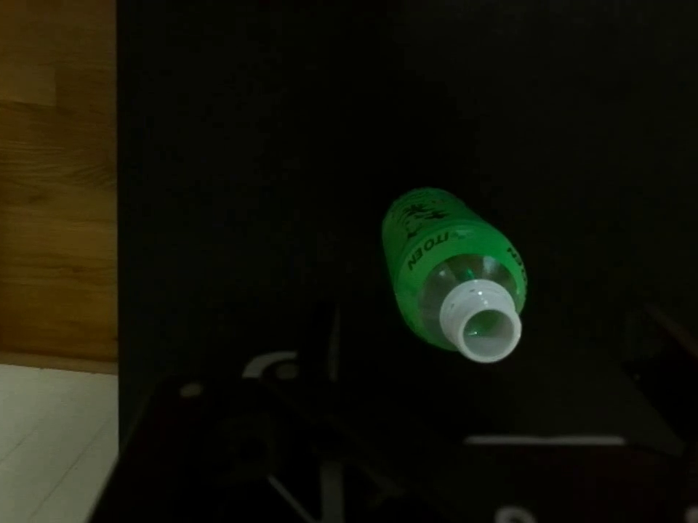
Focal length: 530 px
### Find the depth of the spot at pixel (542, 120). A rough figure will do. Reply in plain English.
Along the camera's viewing axis, the spot at pixel (542, 120) is 38cm out.

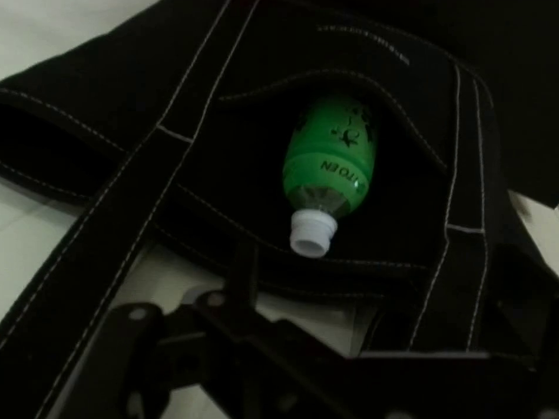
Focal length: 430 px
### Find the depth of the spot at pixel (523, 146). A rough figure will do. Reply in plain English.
Along the camera's viewing axis, the spot at pixel (523, 146) is 60cm out.

